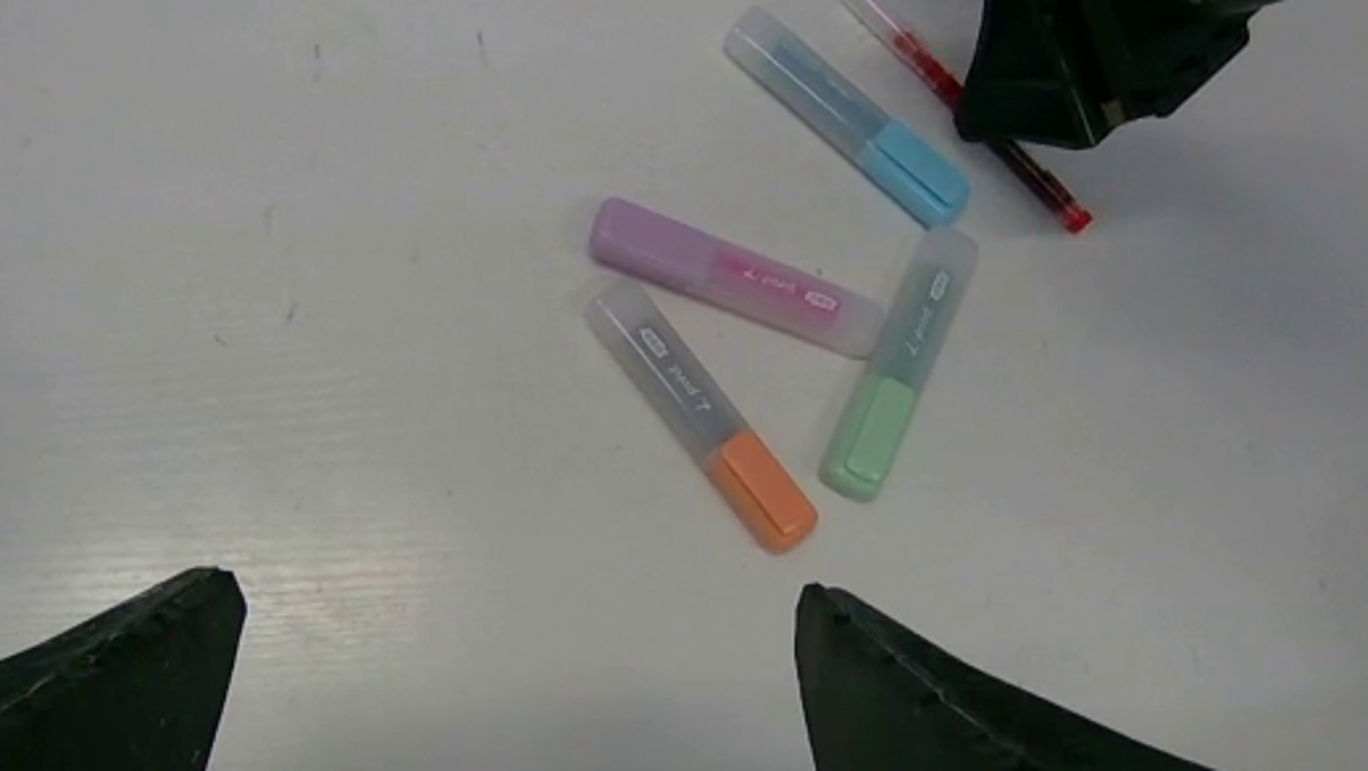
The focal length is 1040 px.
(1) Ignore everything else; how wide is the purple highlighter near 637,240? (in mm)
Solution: Maybe 24 millimetres.
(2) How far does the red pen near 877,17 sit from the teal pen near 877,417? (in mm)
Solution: Just about 177 millimetres.
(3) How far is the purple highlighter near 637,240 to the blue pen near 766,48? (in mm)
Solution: Roughly 103 millimetres.
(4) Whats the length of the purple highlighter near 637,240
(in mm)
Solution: It comes to about 117 millimetres.
